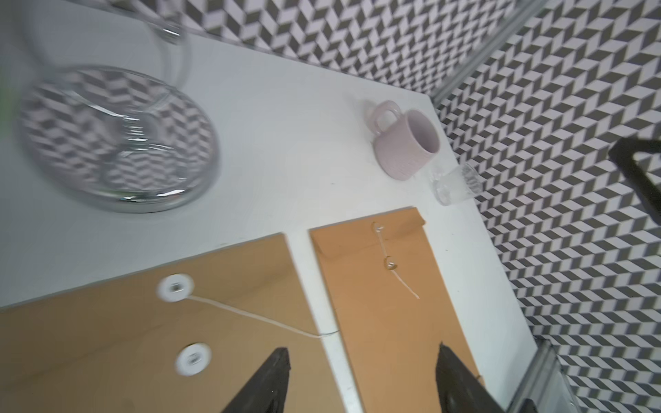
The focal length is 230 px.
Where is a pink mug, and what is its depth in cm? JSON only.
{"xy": [407, 144], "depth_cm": 39.6}
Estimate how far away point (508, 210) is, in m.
0.615
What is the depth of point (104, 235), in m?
0.212
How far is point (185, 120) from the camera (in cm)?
26.8
